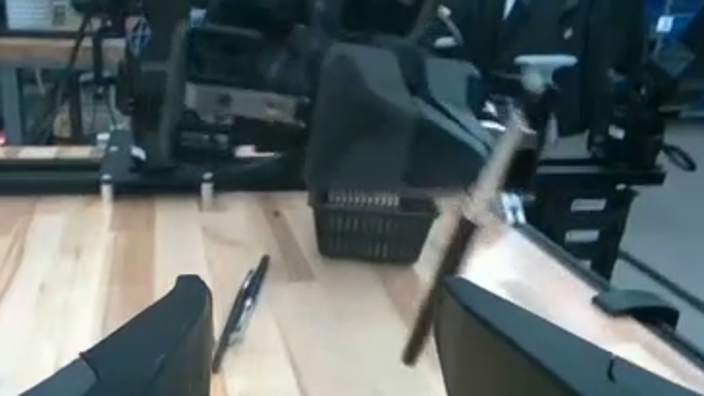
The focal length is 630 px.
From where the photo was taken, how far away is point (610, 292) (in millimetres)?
536

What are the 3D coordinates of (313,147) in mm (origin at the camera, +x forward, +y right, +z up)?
(255, -17, 20)

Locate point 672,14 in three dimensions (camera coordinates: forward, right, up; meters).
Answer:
(4.099, 1.962, 1.137)

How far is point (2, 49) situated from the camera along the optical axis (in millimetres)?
1688

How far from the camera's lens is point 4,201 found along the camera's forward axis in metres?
0.617

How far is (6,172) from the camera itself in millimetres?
654

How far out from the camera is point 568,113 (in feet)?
9.262

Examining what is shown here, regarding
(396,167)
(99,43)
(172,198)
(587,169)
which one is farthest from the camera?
(99,43)

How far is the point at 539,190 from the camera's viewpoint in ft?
2.625

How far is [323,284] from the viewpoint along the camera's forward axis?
0.516m

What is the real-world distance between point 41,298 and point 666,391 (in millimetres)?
465

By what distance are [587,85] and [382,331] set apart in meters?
2.649

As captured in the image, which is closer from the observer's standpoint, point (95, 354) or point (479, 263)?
point (95, 354)

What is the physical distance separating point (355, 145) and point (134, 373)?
0.601ft

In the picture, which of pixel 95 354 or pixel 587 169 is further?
pixel 587 169

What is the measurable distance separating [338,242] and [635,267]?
2325 mm

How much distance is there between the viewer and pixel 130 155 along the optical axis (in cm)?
70.5

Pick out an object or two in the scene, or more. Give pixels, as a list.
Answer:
- thin dark-handled brush (467, 236)
